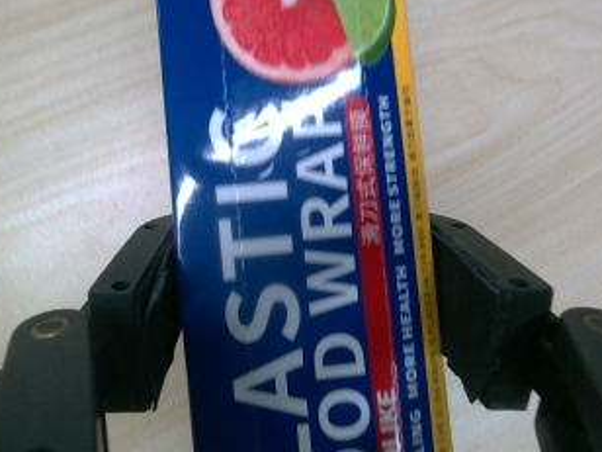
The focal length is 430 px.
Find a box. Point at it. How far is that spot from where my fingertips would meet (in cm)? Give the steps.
Where the fingertips would meet: at (296, 245), depth ~ 11.4 cm
Box: at (309, 323), depth ~ 7.8 cm
Forward = object depth - fingertip depth = 7.8 - 11.4 = -3.6 cm
Right of the fingertips ~ -0.1 cm
Down from the fingertips ~ 1.2 cm
Straight-line distance = sqrt(forward**2 + right**2 + down**2) = sqrt((-3.6)**2 + (-0.1)**2 + 1.2**2) = 3.8 cm
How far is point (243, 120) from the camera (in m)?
0.081
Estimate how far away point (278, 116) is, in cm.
8.1
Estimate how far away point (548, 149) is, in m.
0.148
